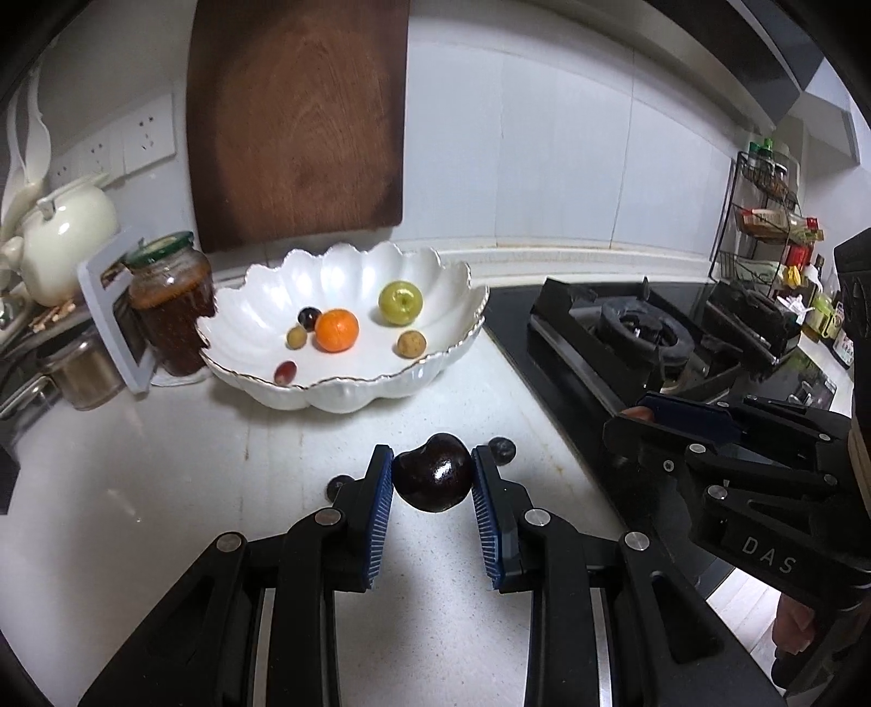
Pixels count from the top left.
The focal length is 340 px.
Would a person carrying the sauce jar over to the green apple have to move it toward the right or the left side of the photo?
right
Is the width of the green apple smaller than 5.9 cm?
Yes
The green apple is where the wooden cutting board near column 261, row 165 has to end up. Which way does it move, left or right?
right
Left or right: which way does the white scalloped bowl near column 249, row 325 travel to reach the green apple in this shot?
right
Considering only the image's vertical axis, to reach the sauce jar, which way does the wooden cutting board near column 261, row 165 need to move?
down
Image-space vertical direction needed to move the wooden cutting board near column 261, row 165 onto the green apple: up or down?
down
